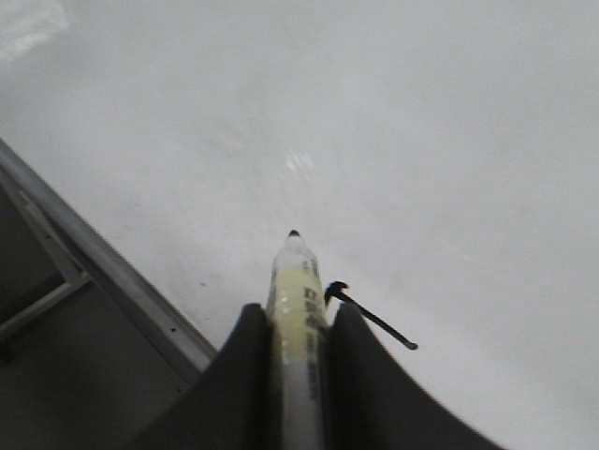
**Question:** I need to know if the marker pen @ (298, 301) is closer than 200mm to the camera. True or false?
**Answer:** true

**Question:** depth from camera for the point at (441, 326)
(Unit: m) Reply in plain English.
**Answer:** In camera coordinates, the point at (441, 326) has a depth of 0.244m.

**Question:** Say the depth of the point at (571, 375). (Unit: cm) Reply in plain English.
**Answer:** The point at (571, 375) appears at a camera distance of 21.6cm.

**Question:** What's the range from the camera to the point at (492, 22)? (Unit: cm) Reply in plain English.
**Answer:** From the lens, the point at (492, 22) is about 23.4cm away.

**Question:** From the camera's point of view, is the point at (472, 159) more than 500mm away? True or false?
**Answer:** false

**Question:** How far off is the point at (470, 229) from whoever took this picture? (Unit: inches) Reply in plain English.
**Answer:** Seen from the camera, the point at (470, 229) lies at a depth of 9.4in.

